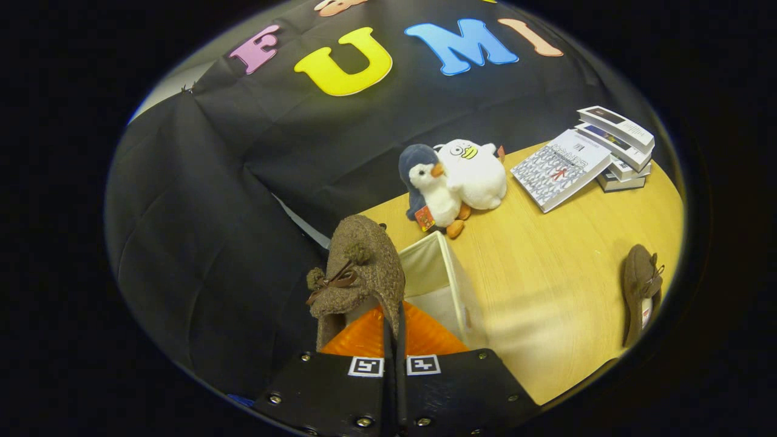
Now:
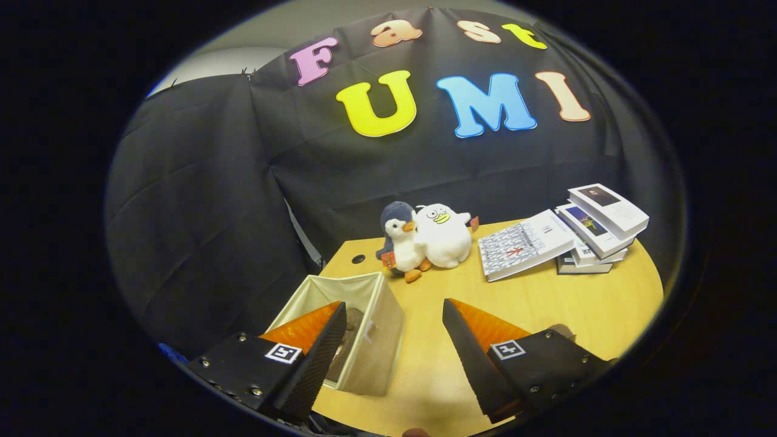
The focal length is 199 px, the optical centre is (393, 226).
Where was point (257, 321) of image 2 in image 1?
[296, 336]
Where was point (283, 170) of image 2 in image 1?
[260, 163]
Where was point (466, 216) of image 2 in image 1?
[491, 147]
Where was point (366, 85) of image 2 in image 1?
[326, 49]
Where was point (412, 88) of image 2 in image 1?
[379, 41]
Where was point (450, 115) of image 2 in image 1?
[430, 57]
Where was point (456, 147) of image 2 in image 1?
[446, 86]
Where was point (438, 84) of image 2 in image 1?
[407, 32]
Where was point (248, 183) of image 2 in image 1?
[227, 188]
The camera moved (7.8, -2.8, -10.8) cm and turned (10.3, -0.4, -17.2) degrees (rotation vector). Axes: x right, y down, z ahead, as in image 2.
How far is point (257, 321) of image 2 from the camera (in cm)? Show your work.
Same point in image 1: (296, 336)
Lens distortion: too large to triangulate
Depth by eye ≈ 63.2 cm
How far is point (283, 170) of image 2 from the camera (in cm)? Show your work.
Same point in image 1: (260, 163)
Lens distortion: too large to triangulate
Depth by eye ≈ 87.2 cm
